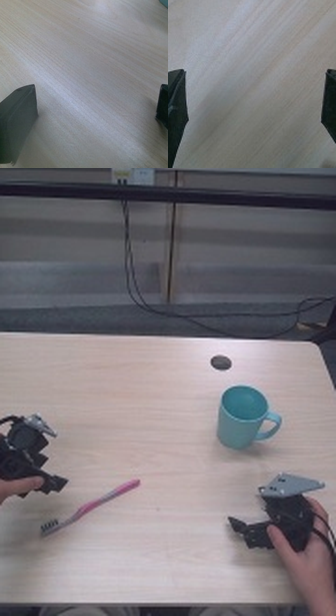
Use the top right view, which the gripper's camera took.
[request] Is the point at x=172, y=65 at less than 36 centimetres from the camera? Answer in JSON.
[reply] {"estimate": true}
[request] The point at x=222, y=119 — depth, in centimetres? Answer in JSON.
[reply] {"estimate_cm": 15.1}
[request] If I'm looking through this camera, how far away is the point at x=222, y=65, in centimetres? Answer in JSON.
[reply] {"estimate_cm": 15.4}
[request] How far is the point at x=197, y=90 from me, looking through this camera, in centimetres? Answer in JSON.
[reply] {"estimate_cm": 15.1}
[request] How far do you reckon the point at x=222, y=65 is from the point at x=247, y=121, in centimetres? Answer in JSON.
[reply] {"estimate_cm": 3.8}
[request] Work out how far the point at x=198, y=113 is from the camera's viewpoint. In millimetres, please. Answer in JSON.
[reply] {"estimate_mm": 149}
